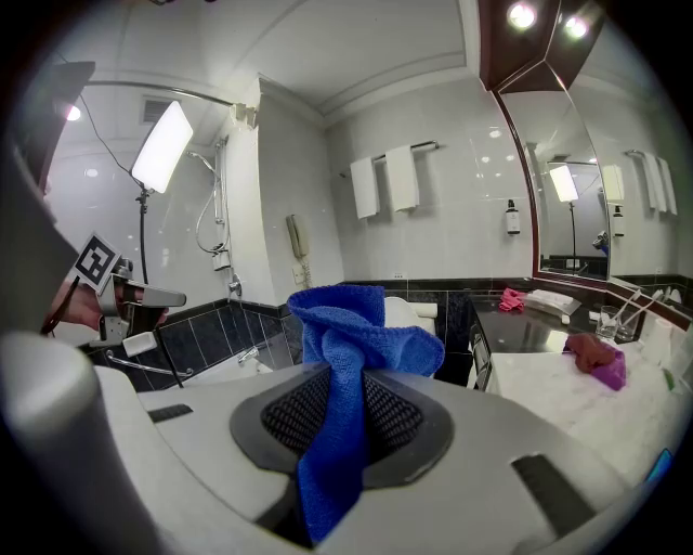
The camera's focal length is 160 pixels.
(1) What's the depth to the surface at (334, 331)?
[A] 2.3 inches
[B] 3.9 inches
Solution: B
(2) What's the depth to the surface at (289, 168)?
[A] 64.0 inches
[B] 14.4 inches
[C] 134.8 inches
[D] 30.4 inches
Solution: D
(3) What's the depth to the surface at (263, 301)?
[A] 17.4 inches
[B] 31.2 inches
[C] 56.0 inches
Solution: B
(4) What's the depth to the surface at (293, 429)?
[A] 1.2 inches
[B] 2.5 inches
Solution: B
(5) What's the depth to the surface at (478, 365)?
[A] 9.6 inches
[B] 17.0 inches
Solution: B
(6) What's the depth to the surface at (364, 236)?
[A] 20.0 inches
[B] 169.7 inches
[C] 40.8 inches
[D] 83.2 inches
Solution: C
